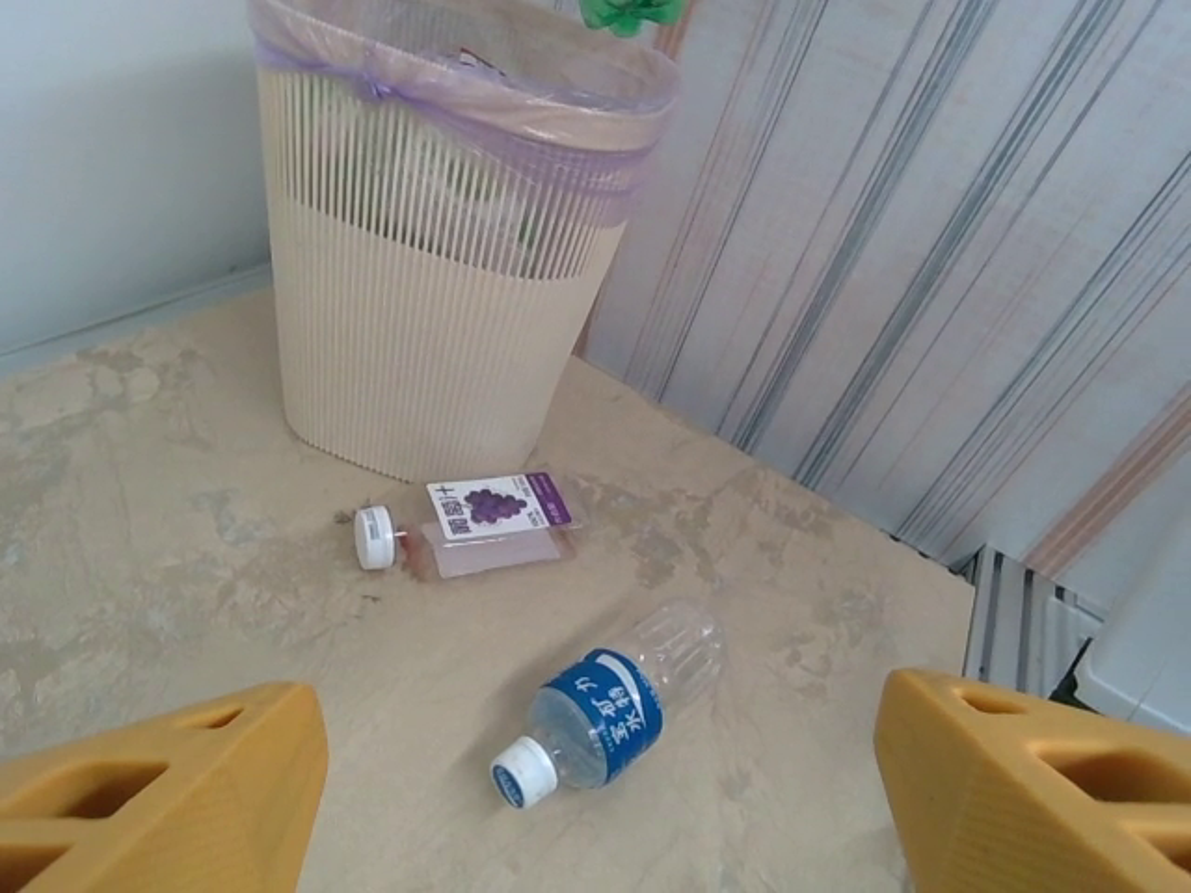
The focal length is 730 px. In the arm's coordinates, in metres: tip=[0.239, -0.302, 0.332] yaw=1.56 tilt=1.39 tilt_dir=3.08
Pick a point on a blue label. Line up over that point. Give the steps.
Blue label: pixel (605, 683)
Going straight down, the gripper lands: below the picture
Offset right in the picture ≈ 0.074 m
Offset up in the picture ≈ 0.181 m
Picture right, in the arm's axes = (cos(yaw), sin(yaw)) = (cos(1.56), sin(1.56)) = (0.011, 1.000)
Picture up, in the arm's axes = (-sin(yaw), cos(yaw)) = (-1.000, 0.011)
Move = offset right · picture right + offset up · picture up = 0.074 · (0.011, 1.000) + 0.181 · (-1.000, 0.011) = (-0.180, 0.076) m
New position = tip + move = (0.239, -0.302) + (-0.180, 0.076) = (0.059, -0.226) m
Distance to move = √((-0.180)² + 0.076²) = 0.195 m
Lined up to begin with (within 0.02 m)? 0.195 ≥ 0.02, so no
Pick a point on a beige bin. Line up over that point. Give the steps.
Beige bin: pixel (453, 199)
Going straight down, the gripper lands: below the picture
Offset right in the picture ≈ -0.064 m
Offset up in the picture ≈ 0.350 m
Picture right, in the arm's axes = (cos(yaw), sin(yaw)) = (cos(1.56), sin(1.56)) = (0.011, 1.000)
Picture up, in the arm's axes = (-sin(yaw), cos(yaw)) = (-1.000, 0.011)
Move = offset right · picture right + offset up · picture up = -0.064 · (0.011, 1.000) + 0.350 · (-1.000, 0.011) = (-0.351, -0.060) m
New position = tip + move = (0.239, -0.302) + (-0.351, -0.060) = (-0.112, -0.362) m
Distance to move = √((-0.351)² + (-0.060)²) = 0.356 m
Lined up to begin with (within 0.02 m)? 0.356 ≥ 0.02, so no
